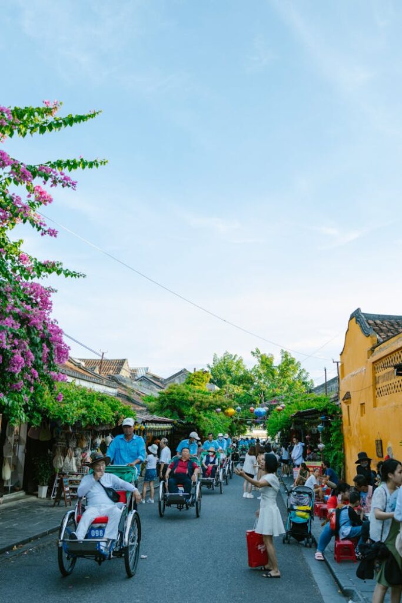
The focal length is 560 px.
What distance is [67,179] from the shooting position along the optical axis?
27.5 ft

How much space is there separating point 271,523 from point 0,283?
5279mm

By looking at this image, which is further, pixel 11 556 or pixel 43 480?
pixel 43 480

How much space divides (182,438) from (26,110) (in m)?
30.6

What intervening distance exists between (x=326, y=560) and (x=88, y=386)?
16349 mm

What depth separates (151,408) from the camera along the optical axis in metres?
32.0

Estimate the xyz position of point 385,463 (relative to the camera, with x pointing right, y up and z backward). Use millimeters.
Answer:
(1950, -1710, -5902)

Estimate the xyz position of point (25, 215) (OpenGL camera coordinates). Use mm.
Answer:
(-2752, 1353, -8750)

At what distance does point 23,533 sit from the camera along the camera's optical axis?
9938 millimetres

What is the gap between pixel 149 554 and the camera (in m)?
8.51

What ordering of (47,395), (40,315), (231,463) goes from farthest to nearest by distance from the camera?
(231,463) → (47,395) → (40,315)

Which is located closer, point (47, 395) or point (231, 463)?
point (47, 395)

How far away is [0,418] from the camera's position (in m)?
14.1

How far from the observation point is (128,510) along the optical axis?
7.63 m

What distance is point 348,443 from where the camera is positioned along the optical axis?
1805 centimetres

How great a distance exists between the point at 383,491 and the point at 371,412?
29.4ft

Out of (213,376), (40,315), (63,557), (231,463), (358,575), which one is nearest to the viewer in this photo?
(358,575)

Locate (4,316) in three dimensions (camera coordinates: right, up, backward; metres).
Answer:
(-3.05, -0.23, -8.66)

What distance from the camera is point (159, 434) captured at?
97.6ft

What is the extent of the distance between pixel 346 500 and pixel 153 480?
26.0ft

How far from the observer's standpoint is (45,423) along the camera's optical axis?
15.5m

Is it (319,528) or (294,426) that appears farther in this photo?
(294,426)

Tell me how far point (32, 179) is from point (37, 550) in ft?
19.2
